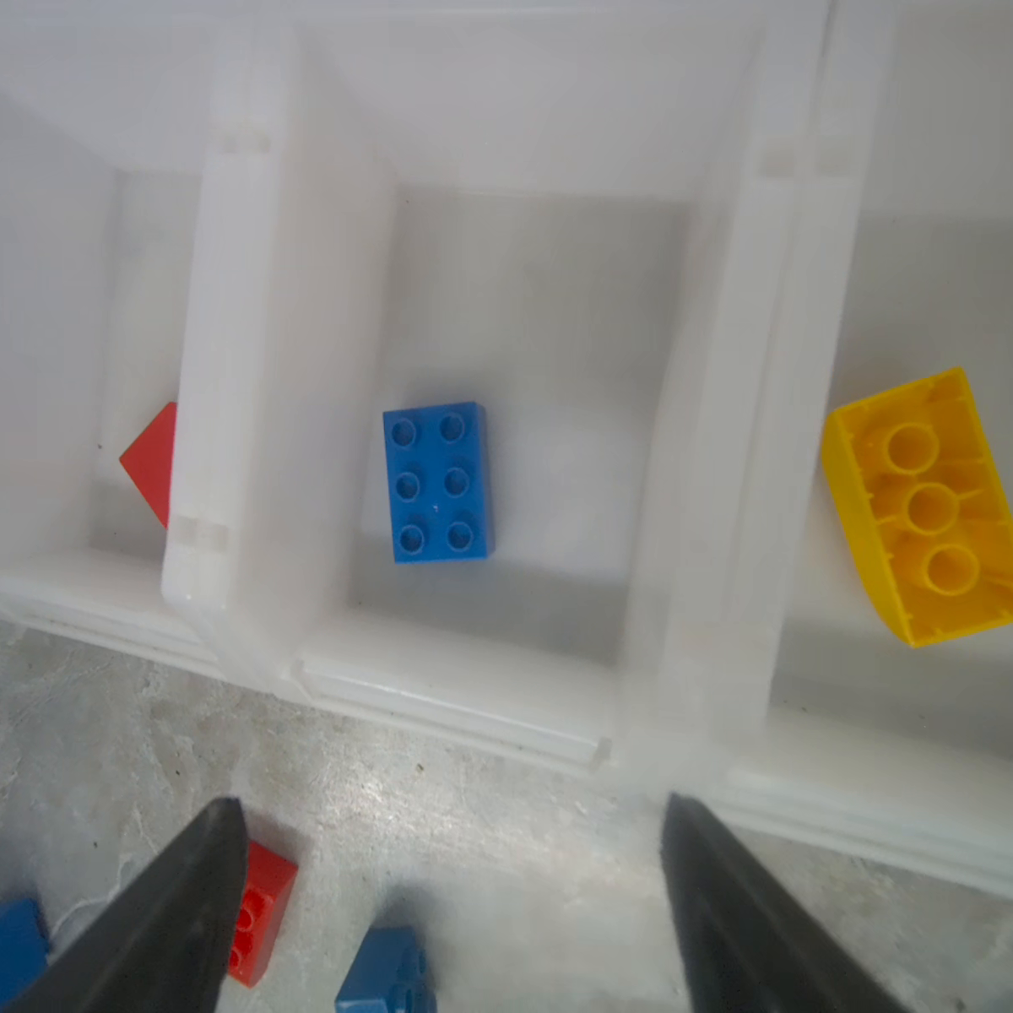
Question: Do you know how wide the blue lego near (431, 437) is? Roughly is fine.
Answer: 32 mm.

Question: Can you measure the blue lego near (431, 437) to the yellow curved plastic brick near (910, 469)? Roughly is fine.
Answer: 135 mm.

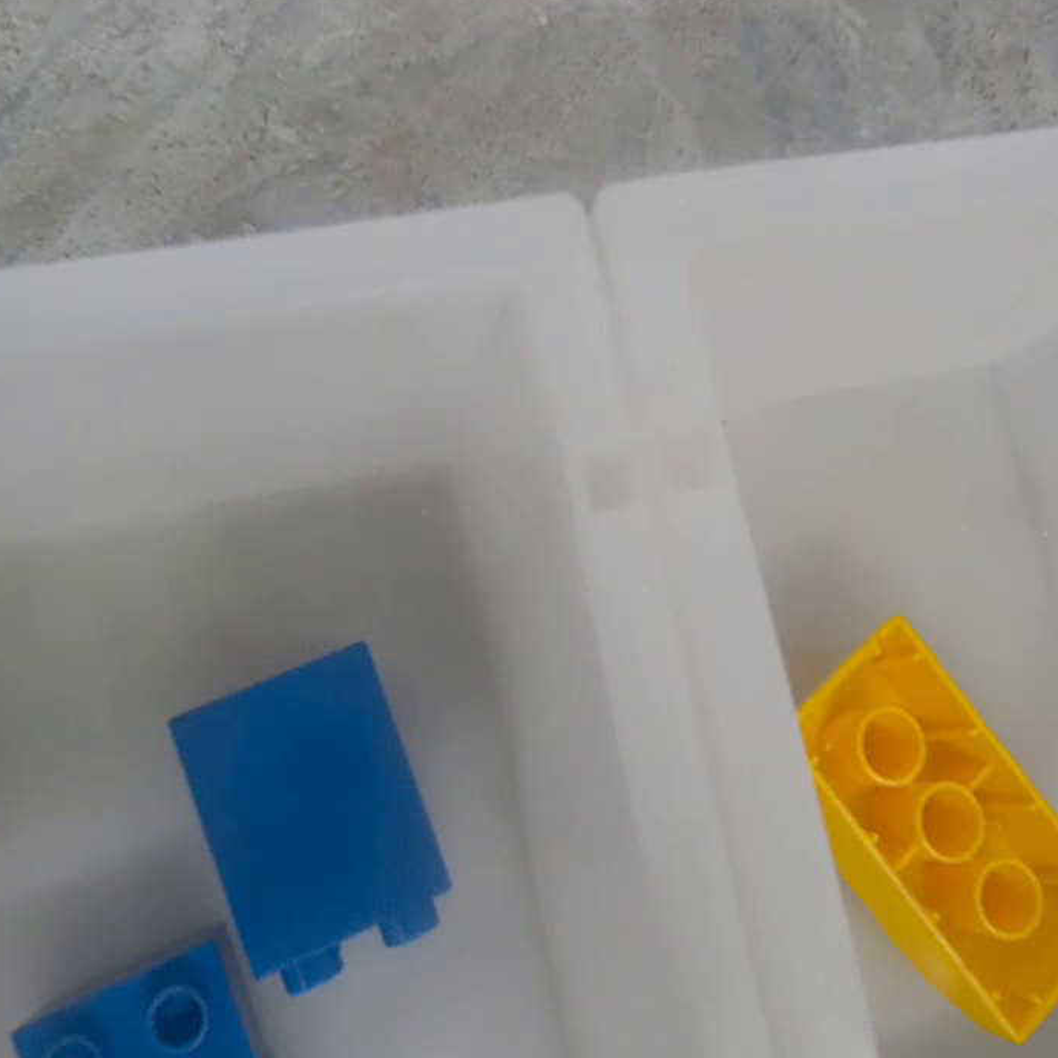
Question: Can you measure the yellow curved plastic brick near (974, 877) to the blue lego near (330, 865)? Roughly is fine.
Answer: 112 mm.

